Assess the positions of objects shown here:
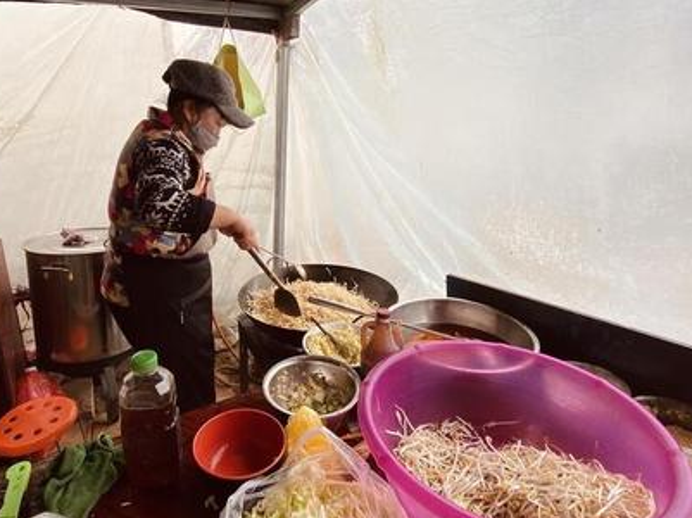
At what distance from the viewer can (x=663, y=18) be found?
1624 millimetres

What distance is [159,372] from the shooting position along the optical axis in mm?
990

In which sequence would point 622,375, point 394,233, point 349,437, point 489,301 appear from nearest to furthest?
point 349,437 < point 622,375 < point 489,301 < point 394,233

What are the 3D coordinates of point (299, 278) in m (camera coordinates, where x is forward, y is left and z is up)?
(2.96, 0.36, -0.12)

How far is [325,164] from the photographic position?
355 centimetres

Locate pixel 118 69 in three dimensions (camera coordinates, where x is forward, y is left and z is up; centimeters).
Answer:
(319, 198, 163)

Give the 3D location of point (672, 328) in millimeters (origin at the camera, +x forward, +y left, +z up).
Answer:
(1905, -1221, -246)

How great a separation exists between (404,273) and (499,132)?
116cm

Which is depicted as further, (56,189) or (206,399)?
(56,189)

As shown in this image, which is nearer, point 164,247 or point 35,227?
point 164,247

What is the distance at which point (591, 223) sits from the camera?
6.48 ft

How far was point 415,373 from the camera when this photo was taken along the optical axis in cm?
120

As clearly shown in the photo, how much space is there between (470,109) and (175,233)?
1.70 meters

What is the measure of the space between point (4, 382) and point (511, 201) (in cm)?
292

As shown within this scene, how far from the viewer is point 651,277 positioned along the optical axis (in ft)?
6.19

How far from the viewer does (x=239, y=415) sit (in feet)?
3.67

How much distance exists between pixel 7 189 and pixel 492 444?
3.78 metres

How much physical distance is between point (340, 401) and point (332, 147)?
2504mm

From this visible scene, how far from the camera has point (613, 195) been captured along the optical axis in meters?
1.88

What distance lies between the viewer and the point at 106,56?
3.12 metres

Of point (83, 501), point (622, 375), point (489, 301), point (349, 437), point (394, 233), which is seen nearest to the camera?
point (83, 501)

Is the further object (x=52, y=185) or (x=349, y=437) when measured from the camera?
(x=52, y=185)

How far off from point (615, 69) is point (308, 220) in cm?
263
